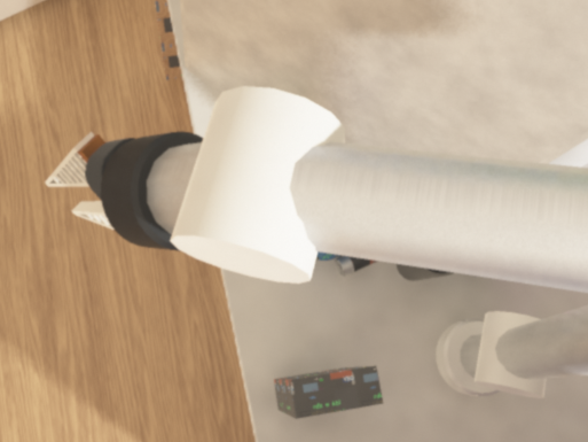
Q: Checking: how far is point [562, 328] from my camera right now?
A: 51.5 centimetres
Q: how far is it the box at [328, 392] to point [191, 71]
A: 48.6 centimetres
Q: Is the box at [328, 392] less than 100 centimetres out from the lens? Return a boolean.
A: true
